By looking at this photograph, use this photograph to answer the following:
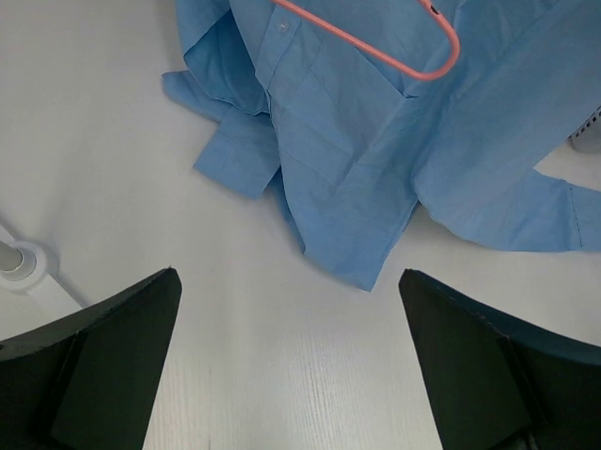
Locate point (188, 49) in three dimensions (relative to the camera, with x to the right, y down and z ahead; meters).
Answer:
(-0.131, -0.205, 0.450)

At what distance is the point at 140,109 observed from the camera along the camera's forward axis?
1.696ft

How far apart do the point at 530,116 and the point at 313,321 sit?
0.997 feet

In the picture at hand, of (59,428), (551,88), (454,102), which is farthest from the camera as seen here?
(454,102)

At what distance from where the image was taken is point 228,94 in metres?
0.507

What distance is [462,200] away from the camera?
1.168 ft

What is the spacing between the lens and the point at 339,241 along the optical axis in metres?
0.449

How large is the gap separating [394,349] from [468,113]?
0.285 m

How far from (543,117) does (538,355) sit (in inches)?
10.71

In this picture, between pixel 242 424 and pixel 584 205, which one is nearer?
pixel 242 424

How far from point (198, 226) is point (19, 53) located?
0.349 metres

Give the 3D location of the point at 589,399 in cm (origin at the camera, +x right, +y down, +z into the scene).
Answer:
(4.3, 2.6, 5.7)

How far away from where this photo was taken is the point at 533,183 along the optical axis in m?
0.571

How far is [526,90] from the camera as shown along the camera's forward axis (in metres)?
0.270

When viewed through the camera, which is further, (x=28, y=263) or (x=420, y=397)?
(x=420, y=397)

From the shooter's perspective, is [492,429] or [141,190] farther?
[141,190]

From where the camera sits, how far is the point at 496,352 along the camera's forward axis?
3.25 inches

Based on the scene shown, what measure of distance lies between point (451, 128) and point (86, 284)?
41.3 cm

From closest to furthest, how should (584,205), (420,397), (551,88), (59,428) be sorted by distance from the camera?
(59,428) < (551,88) < (420,397) < (584,205)

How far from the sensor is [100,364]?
0.089 m

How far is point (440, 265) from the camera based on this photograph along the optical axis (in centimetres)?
50.8

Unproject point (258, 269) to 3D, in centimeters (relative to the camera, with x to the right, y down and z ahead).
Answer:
(-5.1, 5.4, 47.0)

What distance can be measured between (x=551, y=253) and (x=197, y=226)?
48.5 cm
